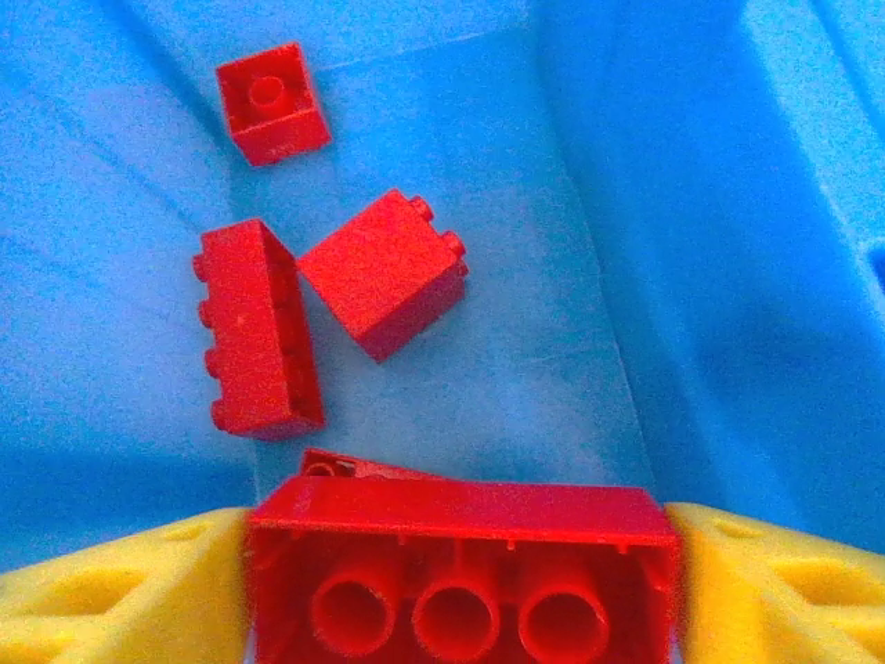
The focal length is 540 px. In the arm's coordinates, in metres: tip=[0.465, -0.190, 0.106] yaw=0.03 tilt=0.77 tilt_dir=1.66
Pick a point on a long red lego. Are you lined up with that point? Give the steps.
Long red lego: at (463, 569)
Where the gripper would land if it went straight down: (456, 537)
Offset right in the picture ~ 0.002 m
Offset up in the picture ~ -0.004 m
Picture right, in the arm's axes = (cos(yaw), sin(yaw)) = (cos(0.03), sin(0.03)) = (1.000, 0.030)
Picture up, in the arm's axes = (-sin(yaw), cos(yaw)) = (-0.030, 1.000)
Move = offset right * picture right + offset up * picture up = 0.002 * (1.000, 0.030) + (-0.004) * (-0.030, 1.000) = (0.002, -0.004) m
Goal = tip + move = (0.465, -0.190) + (0.002, -0.004) = (0.467, -0.194) m
Distance to move = sqrt(0.002**2 + (-0.004)**2) = 0.004 m
Lined up (within 0.02 m)? 0.004 < 0.02, so yes
